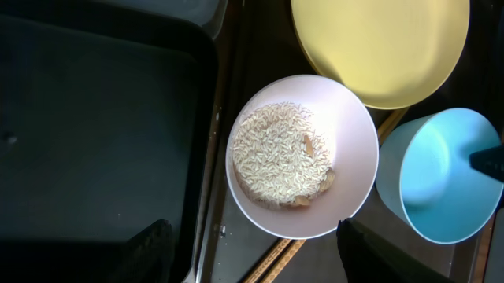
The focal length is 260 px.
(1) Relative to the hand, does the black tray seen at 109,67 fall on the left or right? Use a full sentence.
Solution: In this image, the black tray seen at 109,67 sits on the gripper's left.
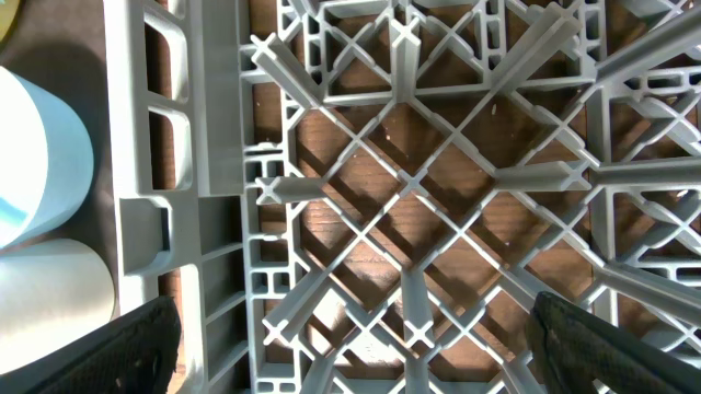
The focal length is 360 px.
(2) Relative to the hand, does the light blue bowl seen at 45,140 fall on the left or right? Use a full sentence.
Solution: In this image, the light blue bowl seen at 45,140 sits on the gripper's left.
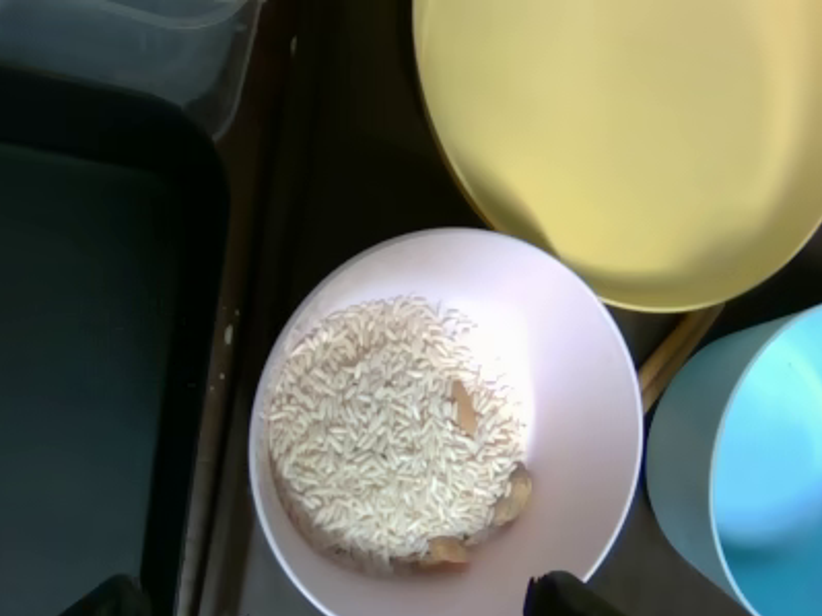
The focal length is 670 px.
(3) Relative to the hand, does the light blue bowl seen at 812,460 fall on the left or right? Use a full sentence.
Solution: In this image, the light blue bowl seen at 812,460 sits on the gripper's right.
